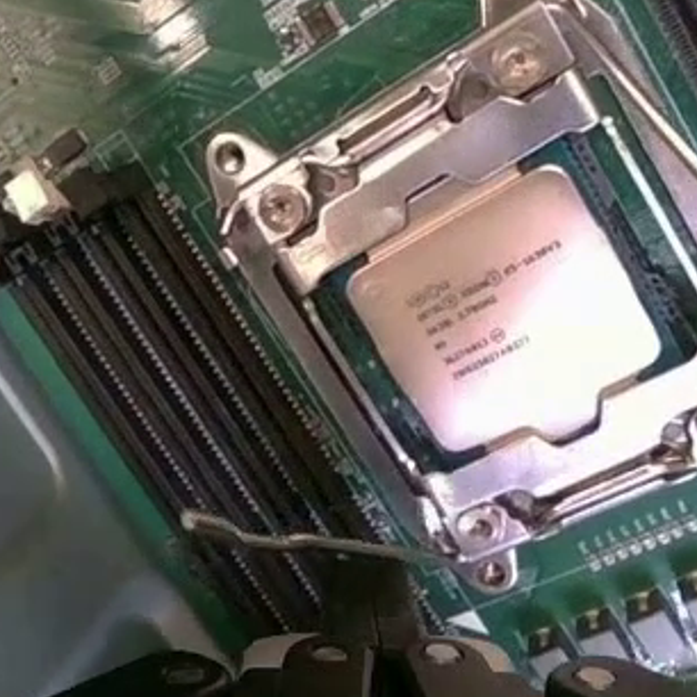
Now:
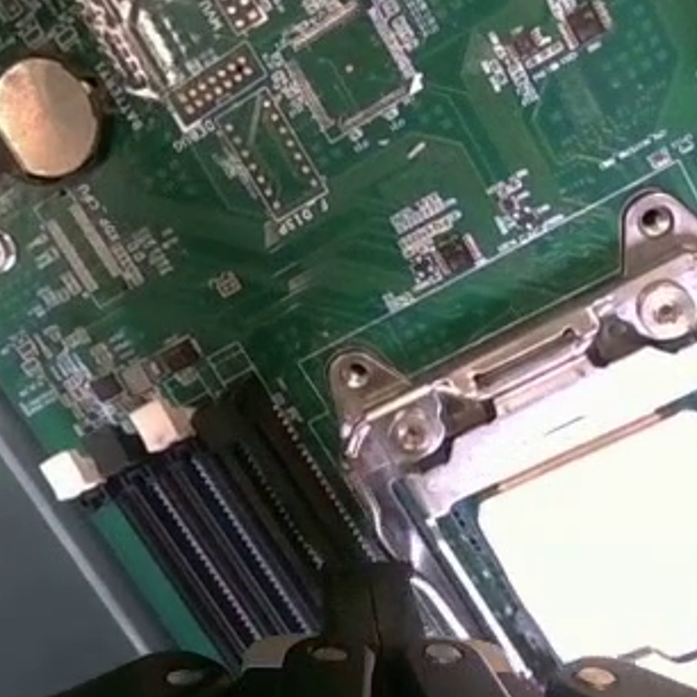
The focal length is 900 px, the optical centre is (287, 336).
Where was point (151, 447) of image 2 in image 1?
[25, 218]
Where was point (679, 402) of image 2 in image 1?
[538, 156]
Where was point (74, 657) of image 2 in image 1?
out of view
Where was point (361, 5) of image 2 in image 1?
out of view
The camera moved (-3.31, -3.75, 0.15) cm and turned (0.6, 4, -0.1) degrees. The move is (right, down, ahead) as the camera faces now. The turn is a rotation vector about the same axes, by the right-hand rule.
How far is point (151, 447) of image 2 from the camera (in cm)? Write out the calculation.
Match in image 1: (25, 218)
Lens distortion: small
With the camera's turn undone = (25, 218) rotated by (-0.6, -4, 0.1) degrees = (-44, 224)
Shift in y = 224 - 447 = -223 px
Pixels from centre = 224 - 336 = -112 px
Depth = (focal length * move down - pixels from centre * move ahead) / shift = (900 * (-3.75) - (-112) * 0.15) / (-223) = (-3375 - (-16.8)) / (-223) = -3358.2 / (-223) = 15.1 cm
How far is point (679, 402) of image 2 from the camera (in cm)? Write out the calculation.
Match in image 1: (538, 156)
Lens distortion: small
With the camera's turn undone = (538, 156) rotated by (-0.6, -4, 0.1) degrees = (471, 169)
Shift in y = 169 - 402 = -233 px
Pixels from centre = 169 - 336 = -167 px
Depth = (focal length * move down - pixels from centre * move ahead) / shift = (900 * (-3.75) - (-167) * 0.15) / (-233) = (-3375 - (-25.05)) / (-233) = -3349.95 / (-233) = 14.4 cm
